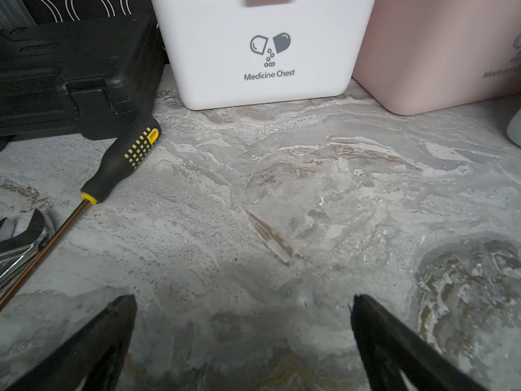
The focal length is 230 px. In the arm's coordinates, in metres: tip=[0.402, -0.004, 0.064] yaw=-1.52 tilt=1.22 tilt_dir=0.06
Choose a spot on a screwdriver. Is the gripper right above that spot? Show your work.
Screwdriver: at (124, 155)
Going straight down, the gripper lands at: (249, 337)
Error right in the picture ≈ -0.111 m
Error up in the picture ≈ 0.130 m
Picture right, in the arm's axes = (cos(yaw), sin(yaw)) = (cos(-1.52), sin(-1.52)) = (0.051, -0.999)
Picture up, in the arm's axes = (-sin(yaw), cos(yaw)) = (0.999, 0.051)
Move = error right × picture right + error up × picture up = -0.111 × (0.051, -0.999) + 0.130 × (0.999, 0.051) = (0.124, 0.118) m
New position = tip + move = (0.402, -0.004) + (0.124, 0.118) = (0.526, 0.114) m
Distance to move = √(0.124² + 0.118²) = 0.171 m
Lined up (within 0.02 m)? 0.171 ≥ 0.02, so no
